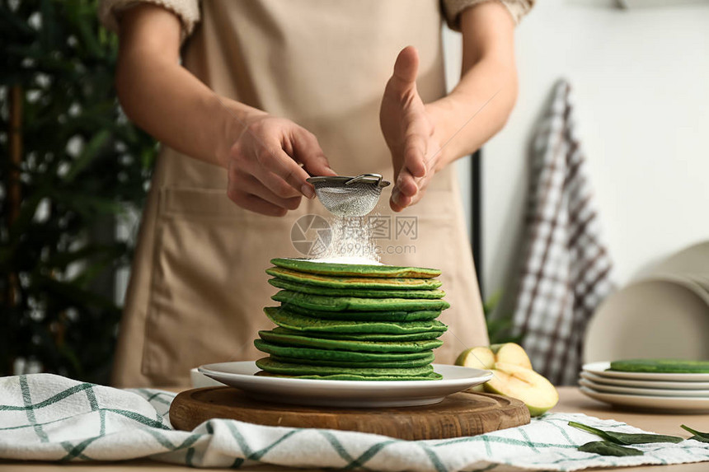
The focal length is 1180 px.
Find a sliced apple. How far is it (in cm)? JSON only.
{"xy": [523, 387], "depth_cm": 120.4}
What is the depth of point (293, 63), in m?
1.578
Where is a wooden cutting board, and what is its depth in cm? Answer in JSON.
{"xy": [363, 421], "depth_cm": 98.1}
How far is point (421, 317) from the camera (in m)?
1.094
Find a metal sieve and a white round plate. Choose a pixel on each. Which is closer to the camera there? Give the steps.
Metal sieve: pixel (349, 193), depth ≈ 113.1 cm
White round plate: pixel (346, 388), depth ≈ 99.9 cm
Compare the depths: 99.9 < 113.1
Answer: white round plate
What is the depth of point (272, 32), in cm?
160.6
